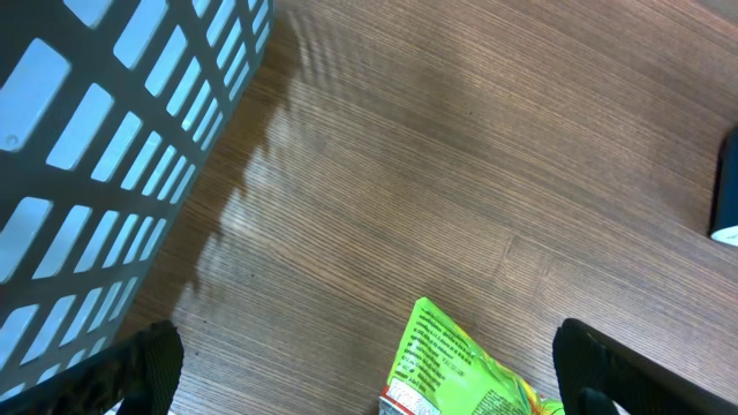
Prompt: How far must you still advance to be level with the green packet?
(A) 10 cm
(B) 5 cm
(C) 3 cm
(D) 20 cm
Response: (A)

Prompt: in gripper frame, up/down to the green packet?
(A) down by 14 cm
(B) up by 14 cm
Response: (A)

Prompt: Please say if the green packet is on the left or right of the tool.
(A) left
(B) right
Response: (B)

